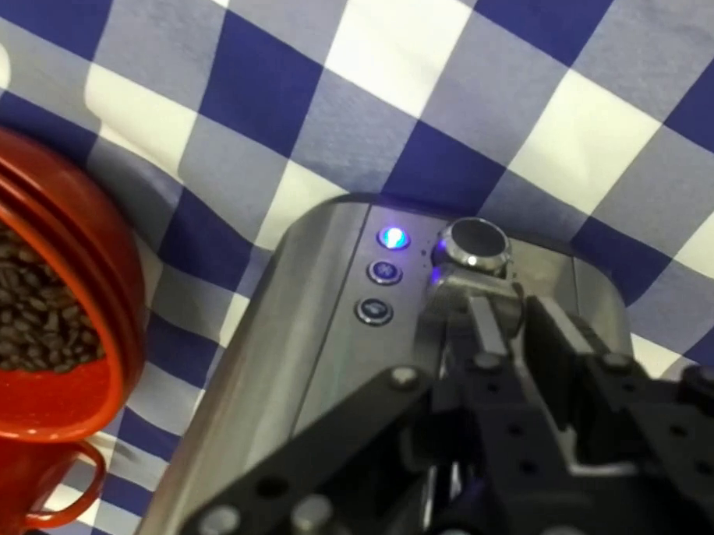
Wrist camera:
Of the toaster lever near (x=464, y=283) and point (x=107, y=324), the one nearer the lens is the toaster lever near (x=464, y=283).
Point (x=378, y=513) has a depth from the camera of 108 mm.
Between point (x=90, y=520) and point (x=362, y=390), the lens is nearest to point (x=362, y=390).
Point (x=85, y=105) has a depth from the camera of 247 mm.
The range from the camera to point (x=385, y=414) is 108 mm.
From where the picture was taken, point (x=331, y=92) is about 215 mm away.
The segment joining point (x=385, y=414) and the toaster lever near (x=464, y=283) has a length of 72 mm.
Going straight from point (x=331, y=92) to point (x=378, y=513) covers 156 mm.
